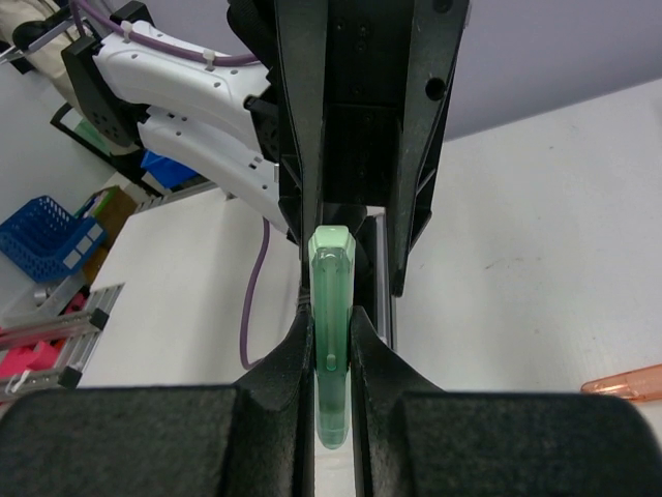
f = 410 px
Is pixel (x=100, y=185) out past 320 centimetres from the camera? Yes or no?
no
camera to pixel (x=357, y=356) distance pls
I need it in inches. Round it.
4
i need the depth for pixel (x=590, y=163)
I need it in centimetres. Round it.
51
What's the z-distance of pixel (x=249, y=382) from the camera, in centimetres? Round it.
8
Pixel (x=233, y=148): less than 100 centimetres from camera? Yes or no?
yes
